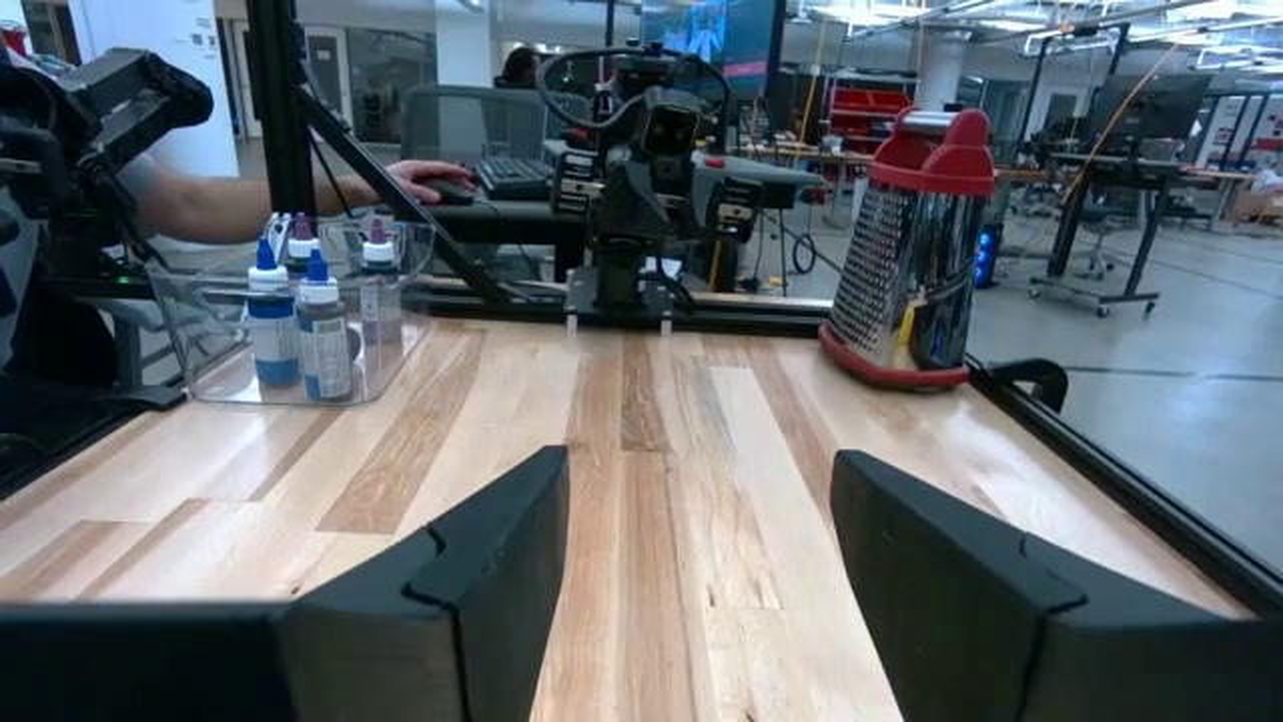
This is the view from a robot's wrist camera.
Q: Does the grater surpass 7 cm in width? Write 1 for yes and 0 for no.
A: 1
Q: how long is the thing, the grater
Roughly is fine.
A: 26 cm.
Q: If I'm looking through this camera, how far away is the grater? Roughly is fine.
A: 63 cm.
